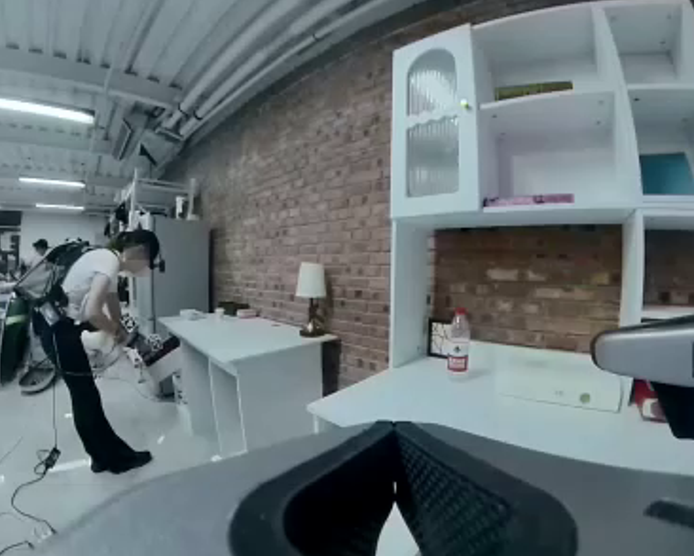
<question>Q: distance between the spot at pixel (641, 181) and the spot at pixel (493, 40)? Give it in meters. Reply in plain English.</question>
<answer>A straight line from the spot at pixel (641, 181) to the spot at pixel (493, 40) would be 0.675 m long.</answer>
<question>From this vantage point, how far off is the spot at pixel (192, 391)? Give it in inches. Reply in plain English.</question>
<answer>The camera is separated from the spot at pixel (192, 391) by 69.1 in.</answer>
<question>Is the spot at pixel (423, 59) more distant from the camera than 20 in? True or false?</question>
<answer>True.</answer>
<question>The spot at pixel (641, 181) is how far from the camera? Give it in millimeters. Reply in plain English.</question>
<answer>The spot at pixel (641, 181) has a depth from the camera of 529 mm.</answer>
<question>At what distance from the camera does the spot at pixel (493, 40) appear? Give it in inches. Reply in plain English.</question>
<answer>The spot at pixel (493, 40) sits 28.9 in from the camera.</answer>
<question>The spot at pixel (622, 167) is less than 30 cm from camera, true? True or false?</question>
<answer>False.</answer>
